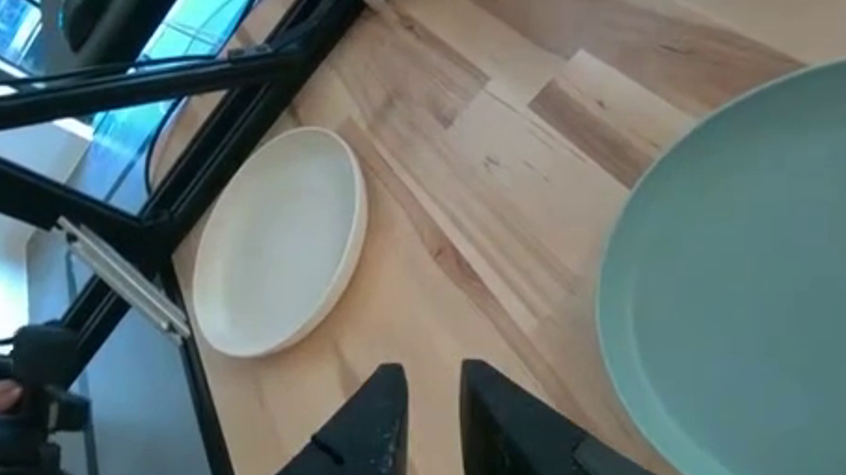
Quick check: fingertips to the cream-white plate at column 284, row 230, along the approach axis, how far?
A) 117 mm B) 211 mm C) 65 mm D) 379 mm
=> D) 379 mm
Estimate the distance between the fingertips and the pale blue-green plate at column 777, row 289.
A) 210 mm B) 1009 mm C) 460 mm
=> A) 210 mm
Which way should I jog the tool to line it up with the cream-white plate at column 284, row 230, left or right?
A) right B) left
=> B) left
